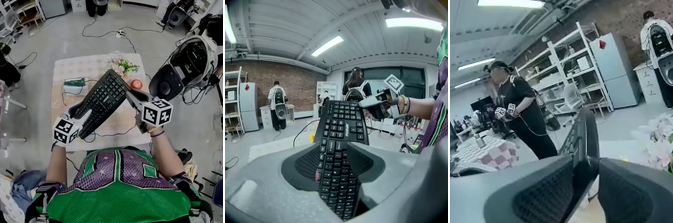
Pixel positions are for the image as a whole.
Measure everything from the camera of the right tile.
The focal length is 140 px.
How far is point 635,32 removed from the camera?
2.38m

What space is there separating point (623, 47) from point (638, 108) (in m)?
1.26

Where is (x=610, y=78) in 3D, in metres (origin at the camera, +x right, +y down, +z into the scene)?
(0.941, -0.643, 2.648)

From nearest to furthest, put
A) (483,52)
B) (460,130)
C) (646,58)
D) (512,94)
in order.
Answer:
(512,94) → (646,58) → (483,52) → (460,130)

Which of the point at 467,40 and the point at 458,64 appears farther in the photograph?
the point at 458,64

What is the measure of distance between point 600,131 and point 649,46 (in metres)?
1.57

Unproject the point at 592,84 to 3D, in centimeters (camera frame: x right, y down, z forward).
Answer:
(72.7, -63.9, 338.0)

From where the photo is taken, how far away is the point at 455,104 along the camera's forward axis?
211.88 inches

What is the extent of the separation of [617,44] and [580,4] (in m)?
1.37

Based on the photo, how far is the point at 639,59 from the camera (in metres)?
2.60

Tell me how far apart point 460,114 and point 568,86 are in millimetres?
4933

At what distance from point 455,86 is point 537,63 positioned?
347.0 centimetres

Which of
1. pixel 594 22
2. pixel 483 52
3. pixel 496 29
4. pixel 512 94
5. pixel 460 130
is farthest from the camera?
pixel 460 130

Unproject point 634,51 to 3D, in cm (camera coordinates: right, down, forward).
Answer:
(150.1, -124.5, 259.4)

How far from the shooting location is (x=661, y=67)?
5.288 ft

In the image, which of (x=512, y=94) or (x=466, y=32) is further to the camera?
(x=466, y=32)

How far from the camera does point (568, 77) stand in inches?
134.39

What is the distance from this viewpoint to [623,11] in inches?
91.35

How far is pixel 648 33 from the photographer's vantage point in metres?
1.58

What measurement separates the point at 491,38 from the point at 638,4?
3645 mm

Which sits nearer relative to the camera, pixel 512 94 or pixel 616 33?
pixel 512 94

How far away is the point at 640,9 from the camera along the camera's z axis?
208.0 cm

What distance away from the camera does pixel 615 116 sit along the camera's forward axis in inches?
103.78
